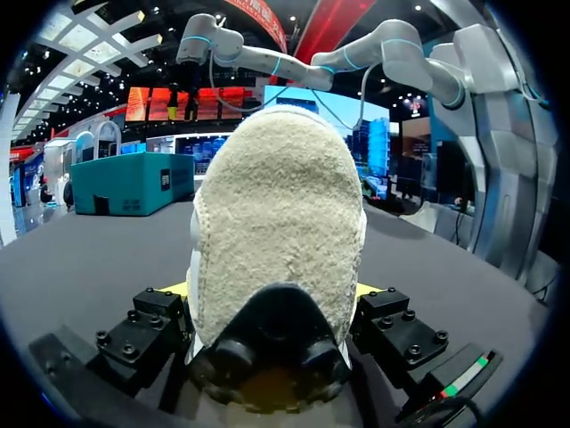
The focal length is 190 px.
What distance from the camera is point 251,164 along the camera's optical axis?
0.061 metres

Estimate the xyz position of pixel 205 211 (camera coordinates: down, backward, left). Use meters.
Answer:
(-0.001, -0.061, 0.025)

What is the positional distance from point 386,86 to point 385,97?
0.383 m

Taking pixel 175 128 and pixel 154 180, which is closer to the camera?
pixel 154 180

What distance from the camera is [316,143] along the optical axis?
0.206 feet

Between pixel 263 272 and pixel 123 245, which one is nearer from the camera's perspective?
pixel 263 272

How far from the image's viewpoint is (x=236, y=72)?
418.3 cm

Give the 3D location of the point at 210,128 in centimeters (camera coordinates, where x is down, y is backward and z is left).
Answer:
(-237.9, -467.2, 193.8)

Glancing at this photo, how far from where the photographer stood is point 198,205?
6.3 cm

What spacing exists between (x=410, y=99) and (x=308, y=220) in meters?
5.730

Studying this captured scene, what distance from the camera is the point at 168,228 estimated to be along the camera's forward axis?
286mm

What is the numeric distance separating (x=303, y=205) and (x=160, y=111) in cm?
623.7

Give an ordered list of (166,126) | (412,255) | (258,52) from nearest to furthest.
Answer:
(412,255), (258,52), (166,126)

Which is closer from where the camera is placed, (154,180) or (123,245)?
(123,245)

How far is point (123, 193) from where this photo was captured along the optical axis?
311 millimetres

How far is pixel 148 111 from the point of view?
4038 mm

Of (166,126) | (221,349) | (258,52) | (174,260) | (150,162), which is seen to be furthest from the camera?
(166,126)

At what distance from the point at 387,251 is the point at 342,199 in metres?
0.225

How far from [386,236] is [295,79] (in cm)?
65.0

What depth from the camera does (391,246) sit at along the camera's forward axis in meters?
0.252

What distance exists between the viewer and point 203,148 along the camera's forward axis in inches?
187.73

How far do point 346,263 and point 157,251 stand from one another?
23.2 cm

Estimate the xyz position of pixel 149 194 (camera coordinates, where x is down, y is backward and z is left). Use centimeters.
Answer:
(-4.1, -33.9, 28.4)
